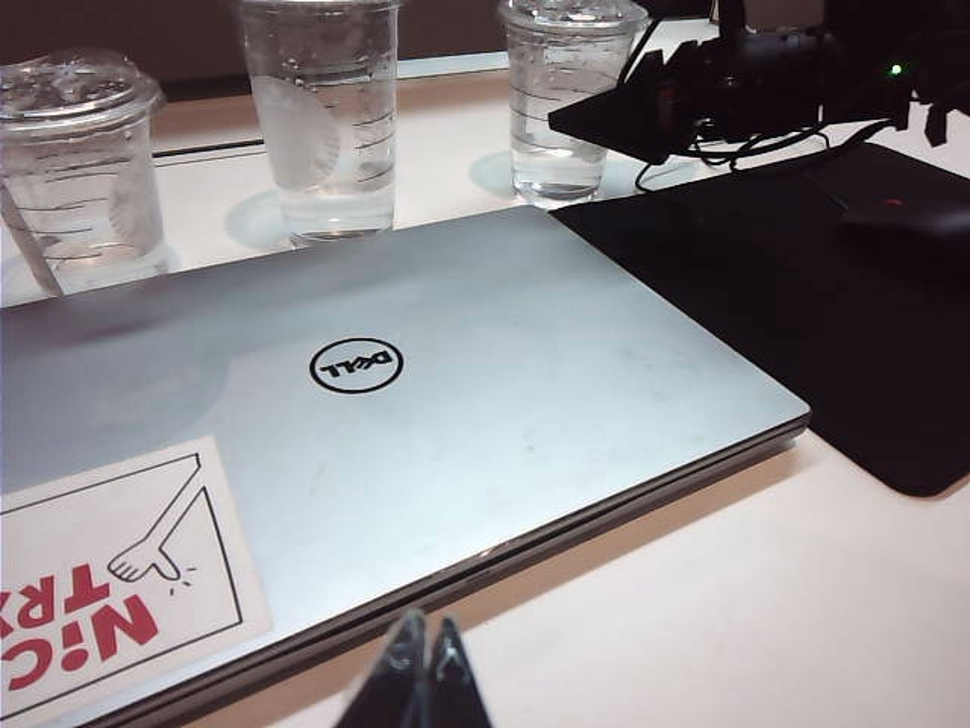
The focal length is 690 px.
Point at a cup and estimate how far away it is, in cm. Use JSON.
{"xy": [322, 56], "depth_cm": 33.7}
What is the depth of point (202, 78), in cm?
62.2
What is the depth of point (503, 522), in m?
0.24
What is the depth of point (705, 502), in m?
0.28
